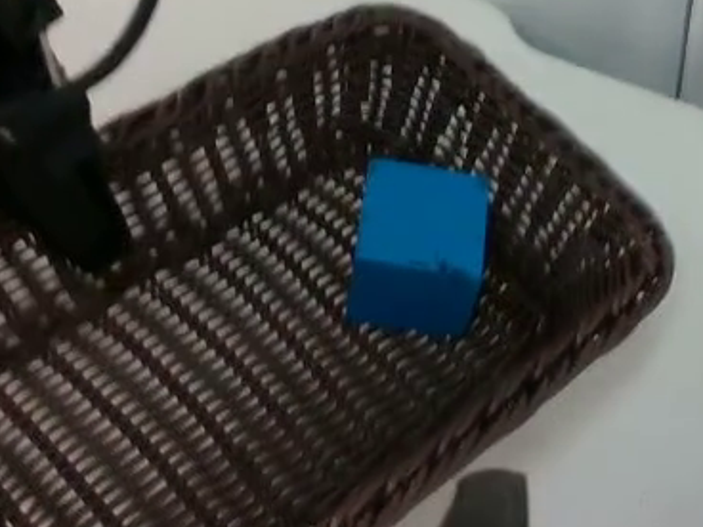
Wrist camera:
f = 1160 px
In the real world, how wide is the big blue block located at <421, 251>?
5.9 centimeters.
